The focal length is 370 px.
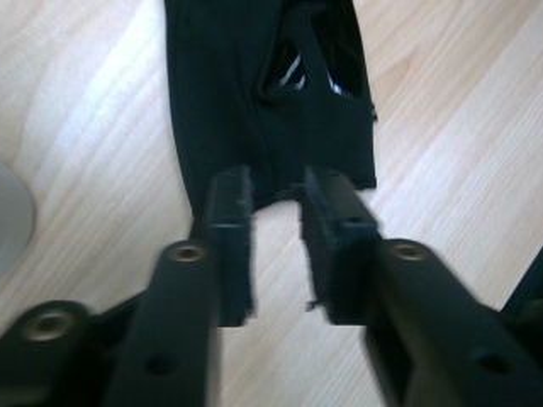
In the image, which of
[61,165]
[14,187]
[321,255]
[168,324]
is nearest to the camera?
[168,324]

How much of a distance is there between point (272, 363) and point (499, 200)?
0.149 metres

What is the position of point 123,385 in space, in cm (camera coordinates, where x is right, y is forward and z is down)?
(-2.0, 4.8, 2.5)

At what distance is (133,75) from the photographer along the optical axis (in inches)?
7.11

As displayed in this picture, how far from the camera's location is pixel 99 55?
179 mm

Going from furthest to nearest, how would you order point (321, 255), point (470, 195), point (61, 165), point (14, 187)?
point (470, 195)
point (61, 165)
point (14, 187)
point (321, 255)

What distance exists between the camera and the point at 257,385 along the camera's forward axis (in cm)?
17.1

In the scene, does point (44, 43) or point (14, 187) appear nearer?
point (14, 187)

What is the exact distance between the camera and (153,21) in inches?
7.33

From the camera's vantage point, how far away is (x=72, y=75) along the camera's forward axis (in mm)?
175

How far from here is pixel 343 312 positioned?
8.8cm

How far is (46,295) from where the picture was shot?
6.29 inches

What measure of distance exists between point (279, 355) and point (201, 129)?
11.4cm

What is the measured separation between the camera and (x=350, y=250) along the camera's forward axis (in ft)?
0.270

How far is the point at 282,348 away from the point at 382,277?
0.114 meters

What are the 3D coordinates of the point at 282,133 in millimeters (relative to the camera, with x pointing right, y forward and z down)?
(5, 179, -34)

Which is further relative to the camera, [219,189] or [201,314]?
[219,189]

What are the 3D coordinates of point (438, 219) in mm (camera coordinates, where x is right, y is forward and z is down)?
(87, 198, 8)

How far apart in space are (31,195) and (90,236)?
3.4 cm

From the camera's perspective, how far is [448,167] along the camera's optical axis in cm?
20.3

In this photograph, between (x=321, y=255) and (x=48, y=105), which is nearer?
(x=321, y=255)

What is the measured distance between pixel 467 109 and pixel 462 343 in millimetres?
188

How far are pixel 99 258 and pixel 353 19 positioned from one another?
178mm
